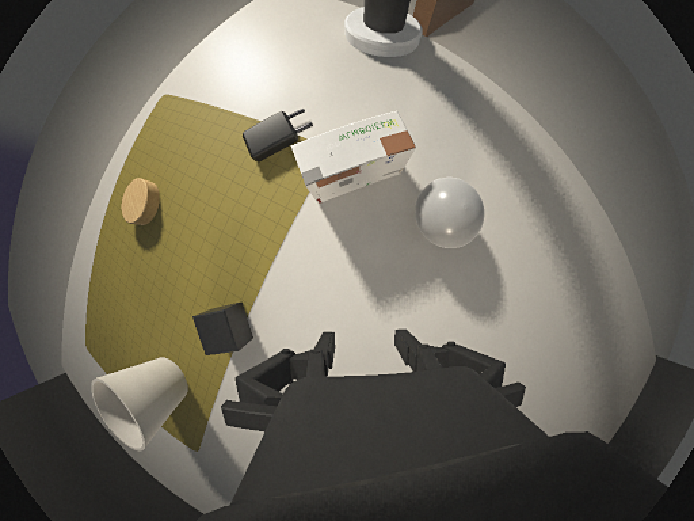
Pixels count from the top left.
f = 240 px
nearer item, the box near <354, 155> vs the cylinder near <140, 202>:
the box
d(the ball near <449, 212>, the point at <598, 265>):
277 millimeters
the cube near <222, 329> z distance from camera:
178 millimeters
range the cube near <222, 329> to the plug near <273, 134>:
172 millimeters
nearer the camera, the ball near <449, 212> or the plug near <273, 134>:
the ball
